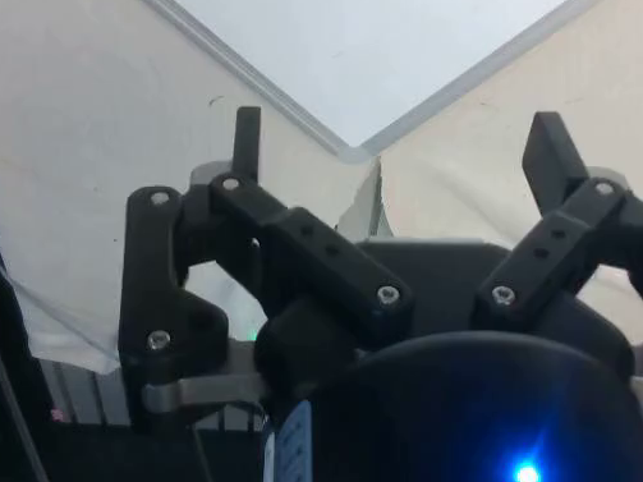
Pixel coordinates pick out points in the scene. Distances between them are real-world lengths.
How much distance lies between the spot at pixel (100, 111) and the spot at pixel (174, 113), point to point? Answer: 6.3 centimetres
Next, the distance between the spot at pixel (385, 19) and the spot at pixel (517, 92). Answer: 13.5 centimetres
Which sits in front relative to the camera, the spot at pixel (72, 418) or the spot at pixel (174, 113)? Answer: the spot at pixel (174, 113)
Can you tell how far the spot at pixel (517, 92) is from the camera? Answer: 64.5 centimetres
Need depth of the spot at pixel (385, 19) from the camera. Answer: 58.6 centimetres
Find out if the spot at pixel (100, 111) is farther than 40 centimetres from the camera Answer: yes
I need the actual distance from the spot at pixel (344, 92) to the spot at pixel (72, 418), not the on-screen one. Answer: 66.9 centimetres
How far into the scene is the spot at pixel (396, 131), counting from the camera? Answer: 67.0 centimetres
